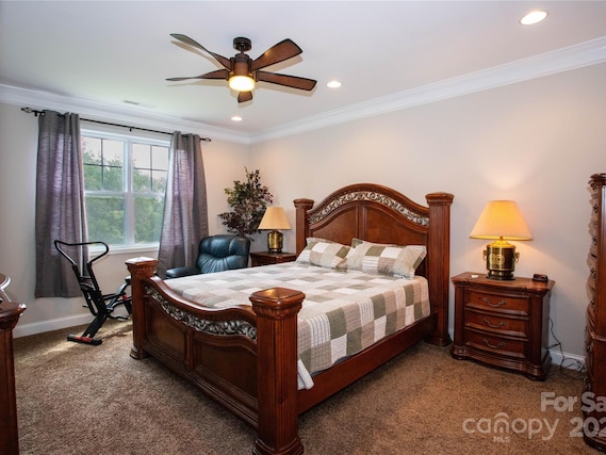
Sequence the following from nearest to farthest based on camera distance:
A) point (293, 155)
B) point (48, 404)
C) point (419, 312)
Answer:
point (48, 404) → point (419, 312) → point (293, 155)

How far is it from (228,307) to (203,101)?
2829 millimetres

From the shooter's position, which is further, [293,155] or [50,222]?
[293,155]

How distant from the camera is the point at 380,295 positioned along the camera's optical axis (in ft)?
8.54

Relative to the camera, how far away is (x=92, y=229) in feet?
13.9

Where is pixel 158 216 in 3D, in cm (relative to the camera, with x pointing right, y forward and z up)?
(-200, 480, 15)

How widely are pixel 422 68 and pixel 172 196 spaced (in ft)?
11.0

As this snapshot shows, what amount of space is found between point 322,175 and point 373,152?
84 centimetres

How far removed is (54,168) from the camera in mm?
3761

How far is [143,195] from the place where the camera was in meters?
4.65

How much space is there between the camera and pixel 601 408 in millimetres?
1868

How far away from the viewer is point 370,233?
153 inches

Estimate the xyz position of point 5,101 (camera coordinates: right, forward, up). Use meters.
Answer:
(-3.02, 3.57, 1.28)

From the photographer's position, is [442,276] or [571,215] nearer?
[571,215]

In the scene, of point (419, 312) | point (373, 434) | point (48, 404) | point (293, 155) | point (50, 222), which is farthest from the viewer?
point (293, 155)

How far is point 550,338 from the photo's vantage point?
2.88m

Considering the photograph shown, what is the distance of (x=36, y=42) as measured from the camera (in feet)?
8.65

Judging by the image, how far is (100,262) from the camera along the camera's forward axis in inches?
166

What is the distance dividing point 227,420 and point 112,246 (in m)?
3.10

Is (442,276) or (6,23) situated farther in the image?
(442,276)

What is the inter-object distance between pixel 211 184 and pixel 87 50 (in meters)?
2.55

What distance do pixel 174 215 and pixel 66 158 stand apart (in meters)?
1.32

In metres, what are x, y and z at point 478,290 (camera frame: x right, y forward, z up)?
(1.46, 2.82, -0.52)
